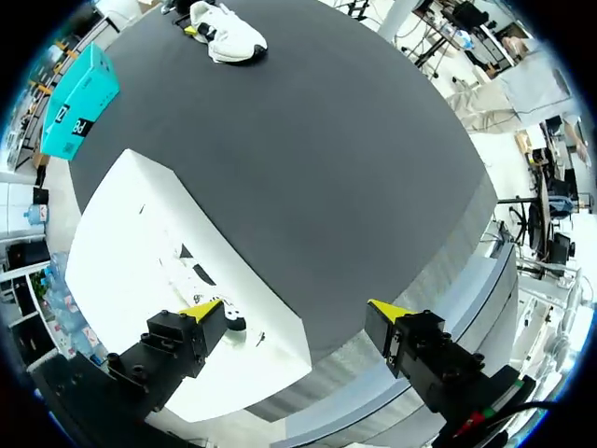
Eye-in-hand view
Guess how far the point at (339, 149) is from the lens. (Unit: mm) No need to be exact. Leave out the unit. 334
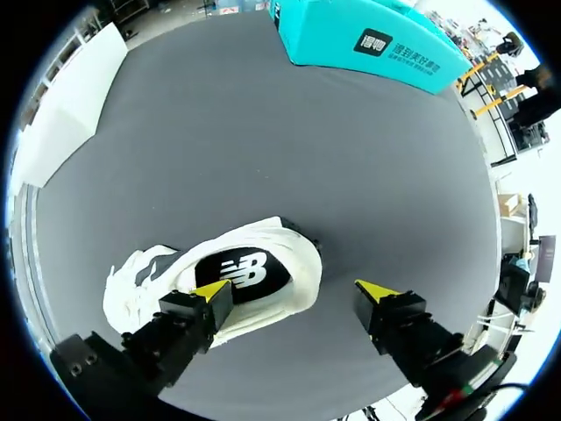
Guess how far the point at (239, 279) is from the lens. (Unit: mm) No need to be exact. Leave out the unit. 164
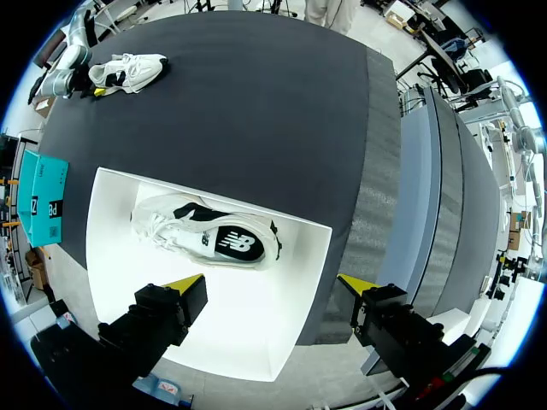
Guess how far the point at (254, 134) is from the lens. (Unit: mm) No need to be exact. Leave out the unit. 348
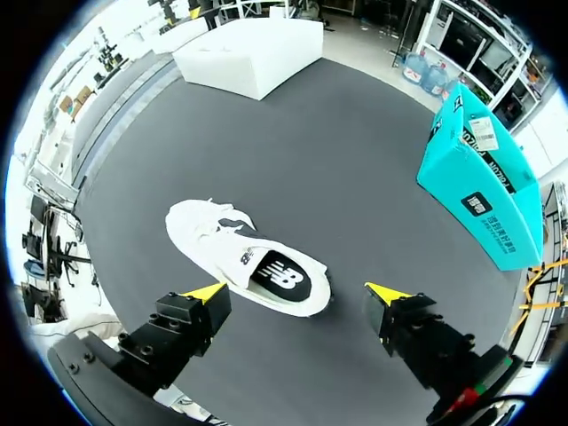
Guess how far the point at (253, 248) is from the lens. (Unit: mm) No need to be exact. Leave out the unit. 208
